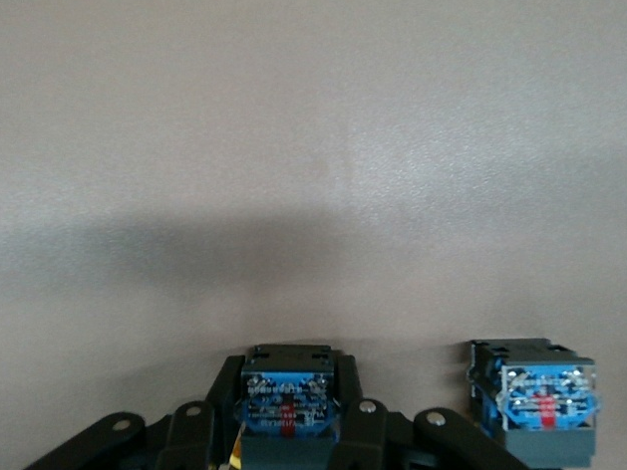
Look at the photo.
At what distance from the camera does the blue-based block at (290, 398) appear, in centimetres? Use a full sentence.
The blue-based block at (290, 398) appears at a camera distance of 13.8 centimetres.
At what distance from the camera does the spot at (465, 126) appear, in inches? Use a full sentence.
The range from the camera to the spot at (465, 126) is 6.1 inches.
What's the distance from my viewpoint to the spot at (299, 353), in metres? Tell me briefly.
The depth of the spot at (299, 353) is 0.152 metres.
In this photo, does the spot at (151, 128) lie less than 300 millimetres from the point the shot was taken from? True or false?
True
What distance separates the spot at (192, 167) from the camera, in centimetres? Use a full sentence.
Seen from the camera, the spot at (192, 167) lies at a depth of 15.7 centimetres.
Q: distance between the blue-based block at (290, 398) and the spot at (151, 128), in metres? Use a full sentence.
The segment joining the blue-based block at (290, 398) and the spot at (151, 128) has a length of 0.118 metres.
